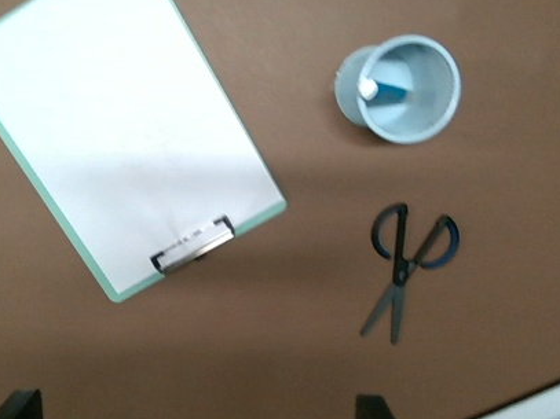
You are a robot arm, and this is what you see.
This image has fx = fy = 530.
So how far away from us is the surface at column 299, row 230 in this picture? 58.4 cm
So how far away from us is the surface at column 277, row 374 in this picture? 61.7 cm
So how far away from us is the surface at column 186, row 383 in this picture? 60.7 cm
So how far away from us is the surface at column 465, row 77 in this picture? 56.9 cm
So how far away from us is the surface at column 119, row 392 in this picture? 60.1 cm
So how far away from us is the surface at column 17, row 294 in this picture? 56.3 cm
